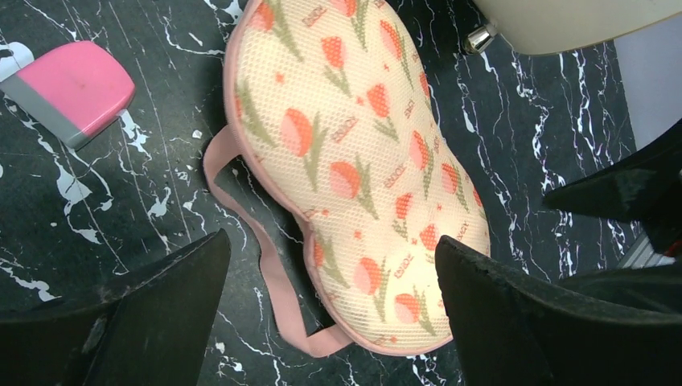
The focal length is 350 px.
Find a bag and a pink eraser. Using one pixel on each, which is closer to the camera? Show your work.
Bag: pixel (332, 133), depth ≈ 22.5 cm
Pink eraser: pixel (71, 88), depth ≈ 18.6 cm
Depths: 18.6 < 22.5
Closer: pink eraser
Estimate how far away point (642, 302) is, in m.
0.22
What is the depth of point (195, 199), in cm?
23.9
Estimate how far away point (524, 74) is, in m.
0.41
